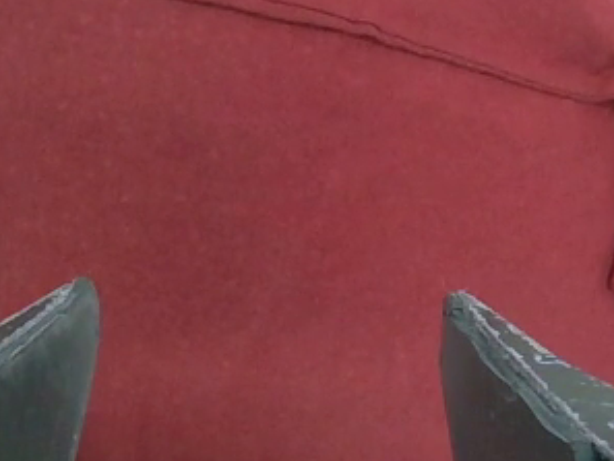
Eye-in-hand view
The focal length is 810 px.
I'm trying to figure out if the spot at (112, 459) or the spot at (447, 112) is closer to the camera. Which?
the spot at (112, 459)

For the log: distance between the spot at (416, 125) and the spot at (230, 418), in cm?
16.1 centimeters

Is it the spot at (470, 393) or the spot at (416, 125) that's closer to the camera?
the spot at (470, 393)

Work out how far the spot at (470, 393) is from the spot at (7, 85). Give it in cm.
25.2 centimeters

Report the point-to-point distance between the spot at (447, 112) and the spot at (112, 459). Give it in cm.
22.0 centimeters

